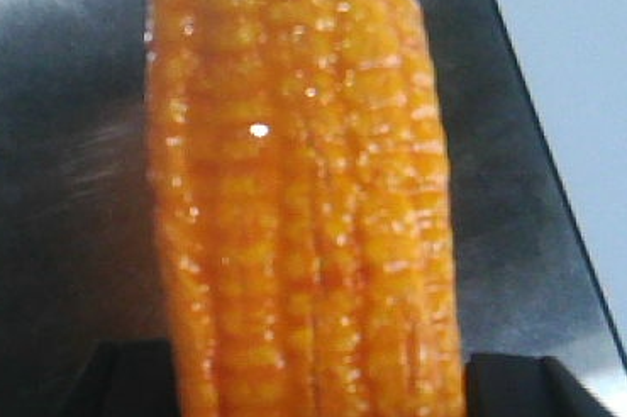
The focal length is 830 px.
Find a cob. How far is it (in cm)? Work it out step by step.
Position in the image: (300, 172)
Opposite edges: (163, 269), (450, 249)
Size in the image = sqrt((450 - 163)^2 + (269 - 249)^2) = 288 px
True size: about 3.5 cm
Distance = focal length * true size / size in the image = 830 * 3.5 / 288 = 10.1 cm
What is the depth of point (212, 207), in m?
0.095
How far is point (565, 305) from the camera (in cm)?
18.2
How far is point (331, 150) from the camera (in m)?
0.096
